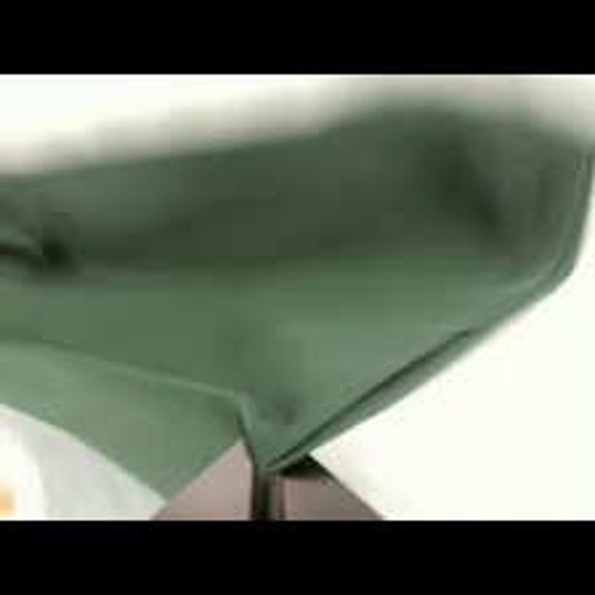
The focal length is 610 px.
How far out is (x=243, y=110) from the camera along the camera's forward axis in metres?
0.470

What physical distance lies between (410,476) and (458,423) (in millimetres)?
52

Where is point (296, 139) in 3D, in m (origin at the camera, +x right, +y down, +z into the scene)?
(0.028, -0.142, 0.452)

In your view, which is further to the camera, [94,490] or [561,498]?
[94,490]

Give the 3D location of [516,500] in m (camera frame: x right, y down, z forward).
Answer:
(0.170, 0.112, 0.402)

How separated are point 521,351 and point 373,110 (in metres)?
0.196

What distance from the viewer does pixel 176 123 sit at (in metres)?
0.495

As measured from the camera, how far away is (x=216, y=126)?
18.88 inches

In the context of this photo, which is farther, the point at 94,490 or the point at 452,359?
the point at 94,490

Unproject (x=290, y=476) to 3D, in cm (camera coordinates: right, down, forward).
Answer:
(0.8, 3.8, 15.7)

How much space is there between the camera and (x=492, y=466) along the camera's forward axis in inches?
16.06

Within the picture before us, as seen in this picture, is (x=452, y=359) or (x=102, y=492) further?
(x=102, y=492)

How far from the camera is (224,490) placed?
0.147m

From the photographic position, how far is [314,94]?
1.456ft

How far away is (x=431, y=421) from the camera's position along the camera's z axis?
42.6 cm

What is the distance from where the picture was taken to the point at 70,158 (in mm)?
545

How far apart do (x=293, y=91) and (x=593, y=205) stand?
22.0 centimetres

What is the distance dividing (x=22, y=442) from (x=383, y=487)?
382 mm

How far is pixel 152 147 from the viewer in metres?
0.503

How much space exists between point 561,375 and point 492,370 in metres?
0.041
